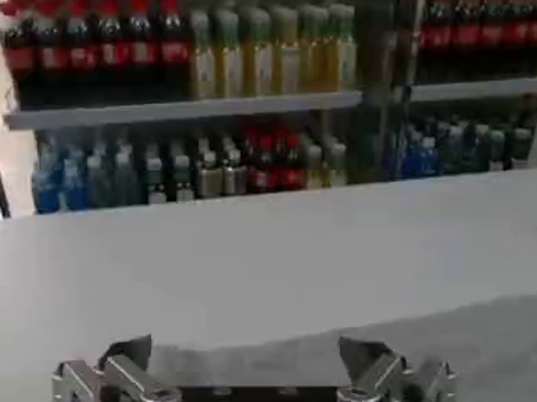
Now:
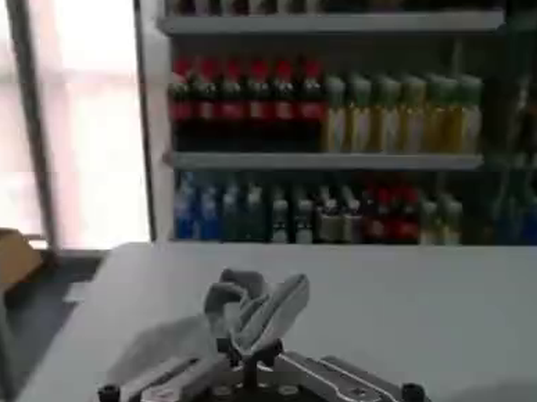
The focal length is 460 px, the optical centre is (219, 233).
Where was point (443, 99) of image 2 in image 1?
[316, 31]
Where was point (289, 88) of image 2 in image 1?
[146, 26]
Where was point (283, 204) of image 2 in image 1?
[157, 162]
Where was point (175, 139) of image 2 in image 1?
[17, 95]
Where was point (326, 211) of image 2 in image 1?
[206, 165]
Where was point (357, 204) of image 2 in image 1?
[238, 155]
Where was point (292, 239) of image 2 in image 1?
[172, 199]
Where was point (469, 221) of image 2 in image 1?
[353, 161]
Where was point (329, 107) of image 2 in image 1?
[195, 46]
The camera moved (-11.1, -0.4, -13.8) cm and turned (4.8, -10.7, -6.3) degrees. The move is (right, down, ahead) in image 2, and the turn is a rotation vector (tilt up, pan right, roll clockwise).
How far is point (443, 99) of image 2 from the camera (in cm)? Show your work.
In image 1: (316, 31)
Lens distortion: small
With the camera's turn undone = (316, 31) rotated by (-4.8, 10.7, 6.3) degrees = (426, 81)
Shift in y = 81 − 99 = -18 px
Pixels from centre = 81 − 233 = -152 px
Depth = (focal length × move down − pixels from centre × move ahead) ÷ shift = (460 × (-0.4) − (-152) × (-13.8)) ÷ (-18) = (-184 − 2097.6) ÷ (-18) = -2281.6 ÷ (-18) = 126.8 cm
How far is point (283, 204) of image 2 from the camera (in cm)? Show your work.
In image 1: (157, 162)
Lens distortion: small
With the camera's turn undone = (157, 162) rotated by (-4.8, 10.7, 6.3) degrees = (249, 200)
Shift in x = 249 − 283 = -34 px
Pixels from centre = 249 − 219 = 30 px
Depth = (focal length × move right − pixels from centre × move ahead) ÷ shift = (460 × (-11.1) − 30 × (-13.8)) ÷ (-34) = (-5106 − (-414)) ÷ (-34) = -4692 ÷ (-34) = 138.0 cm
